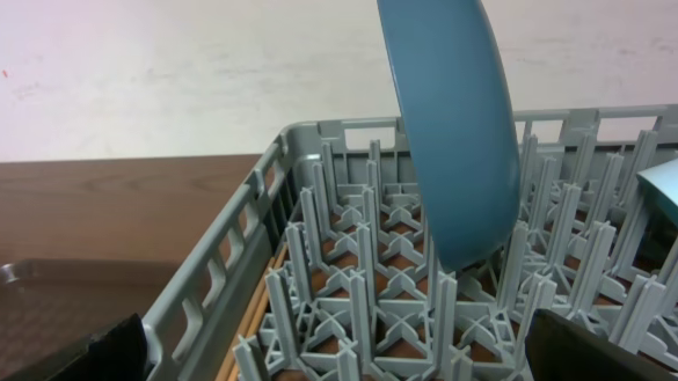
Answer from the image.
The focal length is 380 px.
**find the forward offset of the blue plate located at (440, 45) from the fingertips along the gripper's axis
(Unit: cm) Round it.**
roughly 11 cm

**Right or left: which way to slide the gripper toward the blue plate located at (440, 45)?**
right

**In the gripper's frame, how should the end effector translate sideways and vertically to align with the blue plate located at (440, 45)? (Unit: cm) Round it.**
5 cm to the right; 7 cm up

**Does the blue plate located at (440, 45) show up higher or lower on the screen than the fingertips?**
higher

